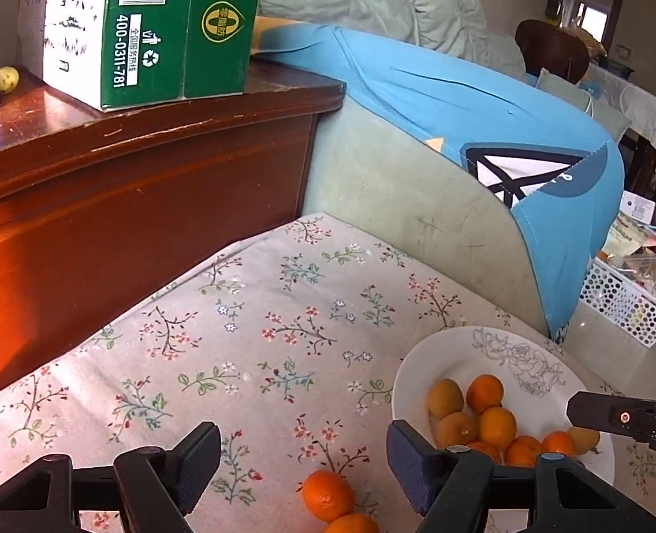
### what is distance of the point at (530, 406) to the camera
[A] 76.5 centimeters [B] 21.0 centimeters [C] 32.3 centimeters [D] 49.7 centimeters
[C]

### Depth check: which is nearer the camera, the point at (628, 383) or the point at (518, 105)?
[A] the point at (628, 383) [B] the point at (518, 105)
[B]

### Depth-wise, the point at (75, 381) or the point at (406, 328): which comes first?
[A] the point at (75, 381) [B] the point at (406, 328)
[A]

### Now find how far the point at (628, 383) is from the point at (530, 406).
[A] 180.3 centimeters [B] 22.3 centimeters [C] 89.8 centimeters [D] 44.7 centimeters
[C]

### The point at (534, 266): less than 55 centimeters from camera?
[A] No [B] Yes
[B]

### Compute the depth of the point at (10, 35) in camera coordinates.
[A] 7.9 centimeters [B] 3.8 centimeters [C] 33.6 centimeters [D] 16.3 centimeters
[C]

